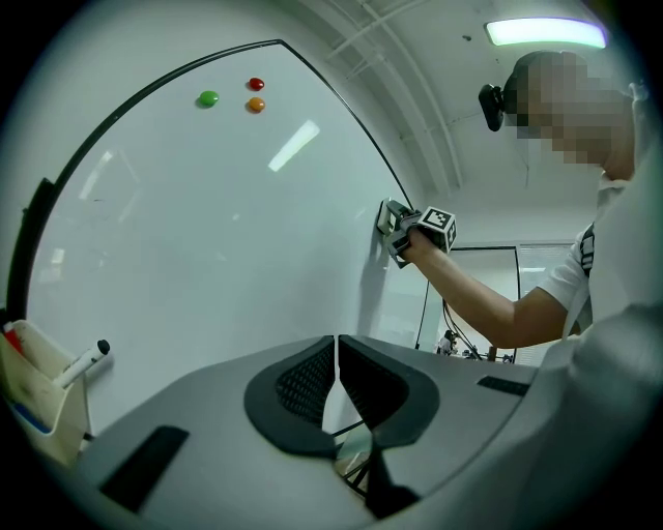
Depth of the spot at pixel (463, 147) from the viewer? Use inches.
=> 59.9
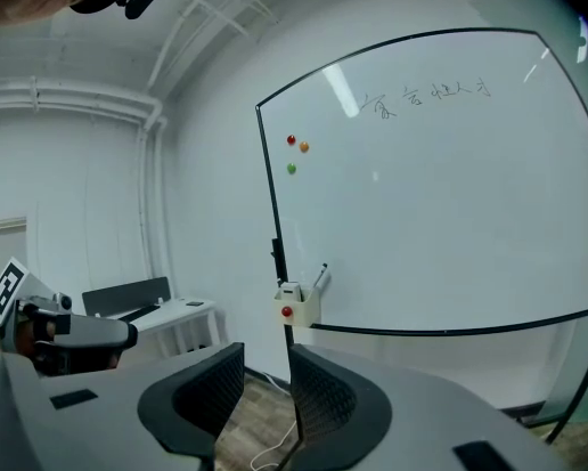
Depth of the spot at pixel (277, 96) from the viewer? Use inches.
=> 23.5
